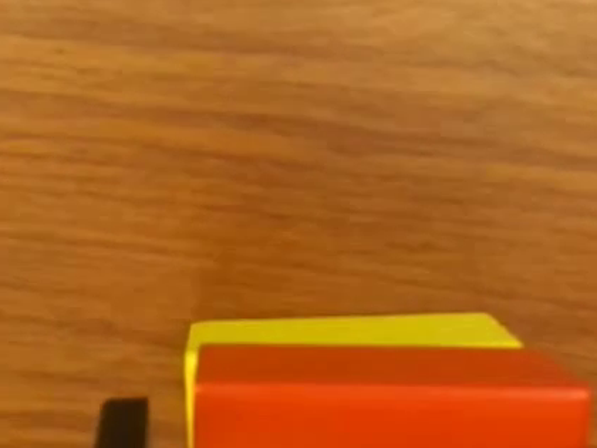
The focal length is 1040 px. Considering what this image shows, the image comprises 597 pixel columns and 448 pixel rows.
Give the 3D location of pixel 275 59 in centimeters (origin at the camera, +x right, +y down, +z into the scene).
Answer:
(-0.5, -3.2, 21.1)

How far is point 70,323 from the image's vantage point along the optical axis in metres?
0.215

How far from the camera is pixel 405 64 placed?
0.212m

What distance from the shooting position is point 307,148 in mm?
213

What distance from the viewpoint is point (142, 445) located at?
14.0 cm

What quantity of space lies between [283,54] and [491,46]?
0.041 meters

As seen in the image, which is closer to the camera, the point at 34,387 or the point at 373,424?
the point at 373,424

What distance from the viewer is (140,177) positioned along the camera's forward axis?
0.212 m

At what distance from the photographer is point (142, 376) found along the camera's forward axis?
21.7 centimetres

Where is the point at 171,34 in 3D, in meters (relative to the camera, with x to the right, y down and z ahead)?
(-0.025, -0.037, 0.210)

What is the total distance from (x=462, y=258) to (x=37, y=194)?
0.288 feet

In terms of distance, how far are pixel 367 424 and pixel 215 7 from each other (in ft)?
0.326

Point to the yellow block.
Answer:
[350,333]

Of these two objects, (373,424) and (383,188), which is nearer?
(373,424)

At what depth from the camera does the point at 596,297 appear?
219 mm

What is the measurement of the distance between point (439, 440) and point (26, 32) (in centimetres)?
11.9

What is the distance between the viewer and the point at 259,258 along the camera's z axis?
8.47 inches
